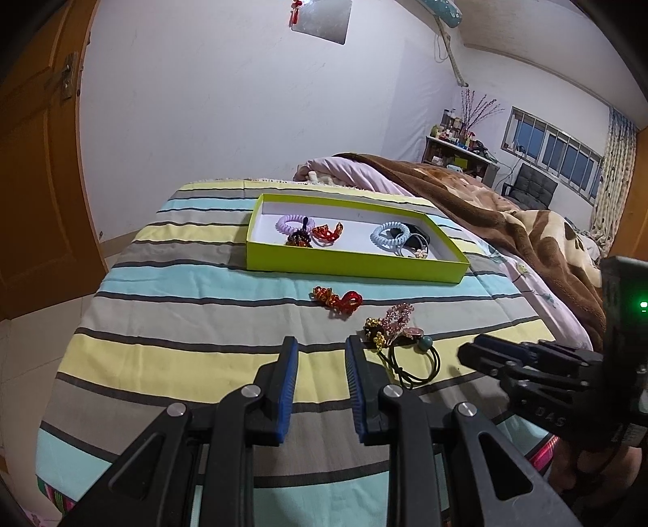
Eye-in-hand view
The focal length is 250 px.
Is the point at (144, 277) nearer to the camera than the point at (202, 331), or the other way round? Answer in a sentence. -> Of the point at (202, 331) and the point at (144, 277), the lower depth value goes to the point at (202, 331).
Which is farther away in this picture, the point at (461, 341) or the point at (248, 395)? Answer in a sentence. -> Depth comparison of the point at (461, 341) and the point at (248, 395): the farther is the point at (461, 341).
Compute the depth of the point at (435, 428) in camera coordinates. [centimetres] Answer in a sentence. -> As far as I can tell, the point at (435, 428) is 6.1 centimeters from the camera.
The point at (202, 331) from the point at (461, 341), distance? [centimetres] Answer in a sentence. -> The distance of the point at (202, 331) from the point at (461, 341) is about 24.8 centimeters.
What's the camera's distance to the point at (222, 277)? [centimetres] Answer in a sentence. -> The distance between the camera and the point at (222, 277) comes out to 24.1 centimeters.
Tell me the distance between the camera and the point at (444, 413). [centimetres] Answer in a sentence. -> The point at (444, 413) lies at roughly 6.7 centimeters from the camera.
